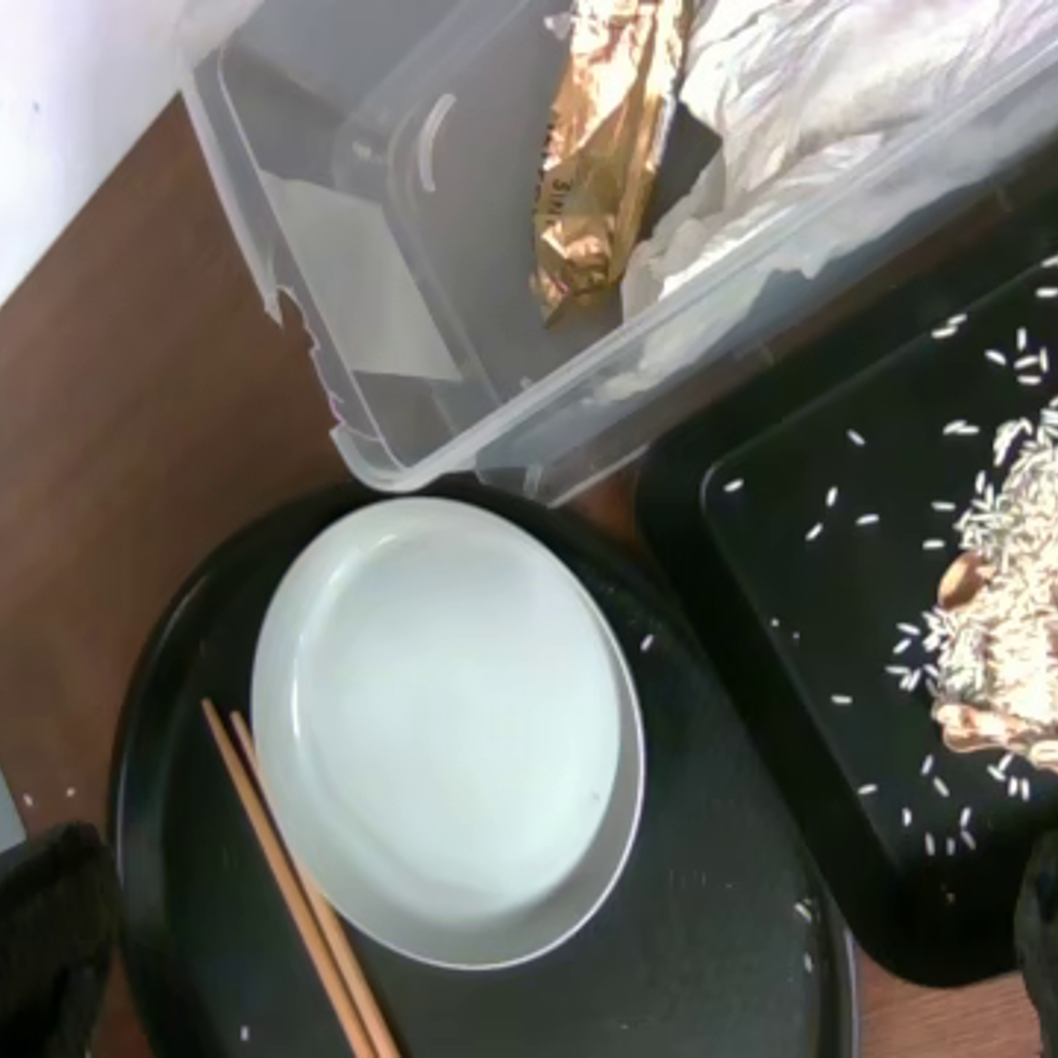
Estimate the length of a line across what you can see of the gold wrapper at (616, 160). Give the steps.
Real span ≈ 3.9 cm
Edge pixels: (544, 146), (657, 169)
Span in pixels = √((657 - 544)² + (169 - 146)²) = 115 px
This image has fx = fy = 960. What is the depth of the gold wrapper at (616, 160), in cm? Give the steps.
Depth = focal length × real span / span in pixels = 960 × 3.9 / 115 = 32.6 cm
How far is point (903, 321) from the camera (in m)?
0.310
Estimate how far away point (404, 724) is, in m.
0.406
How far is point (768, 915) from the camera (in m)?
0.336
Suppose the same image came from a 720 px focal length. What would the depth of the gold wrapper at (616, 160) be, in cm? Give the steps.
Depth = focal length × real span / span in pixels = 720 × 3.9 / 115 = 24.4 cm
